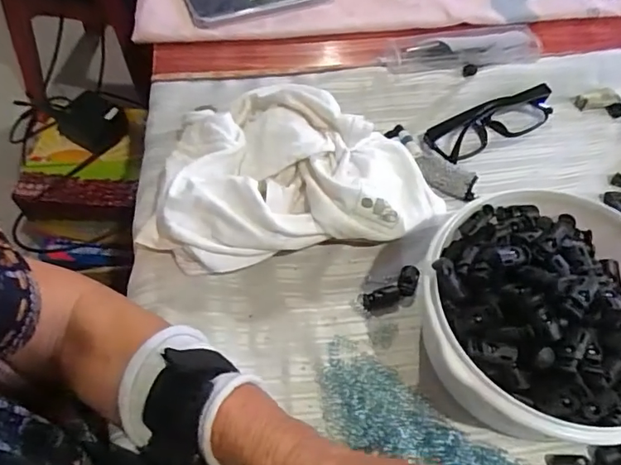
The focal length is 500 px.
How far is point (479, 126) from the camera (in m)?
0.45
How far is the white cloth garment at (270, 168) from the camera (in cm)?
41.4
